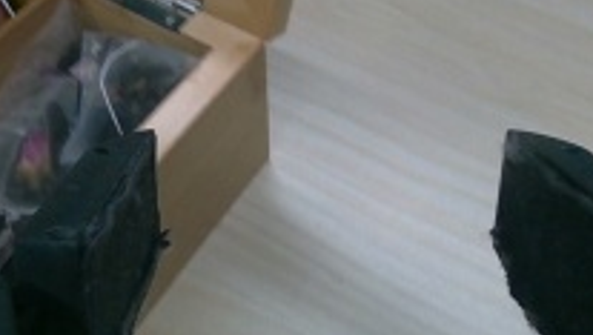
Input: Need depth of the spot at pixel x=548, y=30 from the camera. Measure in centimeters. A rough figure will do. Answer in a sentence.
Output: The depth of the spot at pixel x=548, y=30 is 31 cm.
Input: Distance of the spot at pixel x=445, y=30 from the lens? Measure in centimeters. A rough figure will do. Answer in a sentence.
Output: From the lens, the spot at pixel x=445, y=30 is about 31 cm away.
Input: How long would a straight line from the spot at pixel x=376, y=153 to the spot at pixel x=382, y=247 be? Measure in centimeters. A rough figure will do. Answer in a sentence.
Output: Measured point to point, the spot at pixel x=376, y=153 and the spot at pixel x=382, y=247 are 4 cm apart.
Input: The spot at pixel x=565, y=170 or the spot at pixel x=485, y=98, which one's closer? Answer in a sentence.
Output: Comparing the spot at pixel x=485, y=98 with the spot at pixel x=565, y=170, the nearer to the camera is the spot at pixel x=565, y=170.
